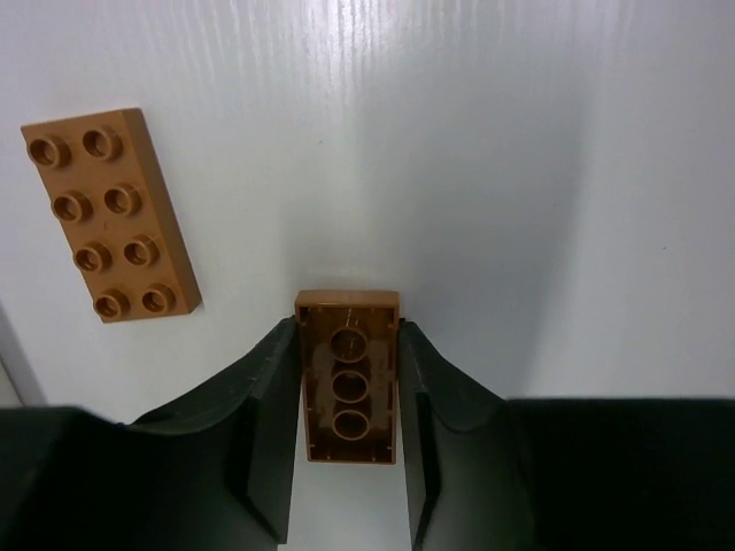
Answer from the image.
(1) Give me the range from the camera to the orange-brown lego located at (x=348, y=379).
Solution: 147 mm
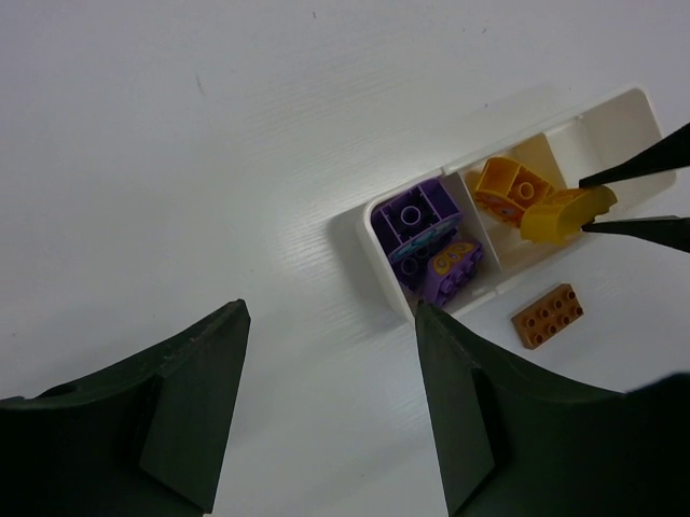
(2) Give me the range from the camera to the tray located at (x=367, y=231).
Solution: 276 mm
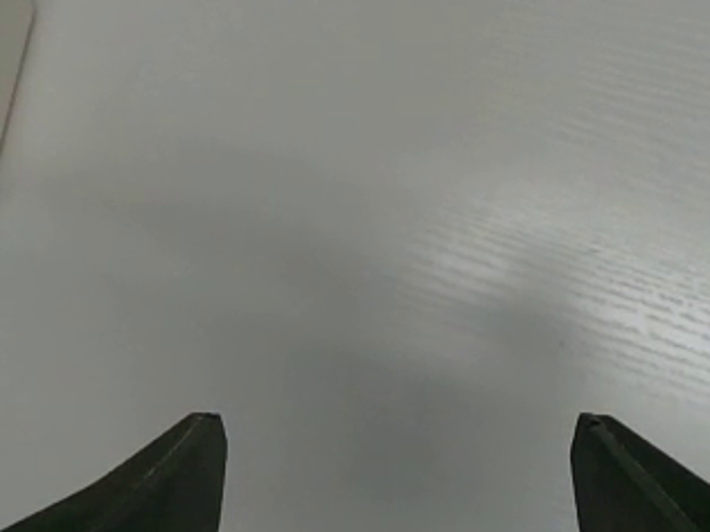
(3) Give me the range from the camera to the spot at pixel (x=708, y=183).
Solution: 306 mm
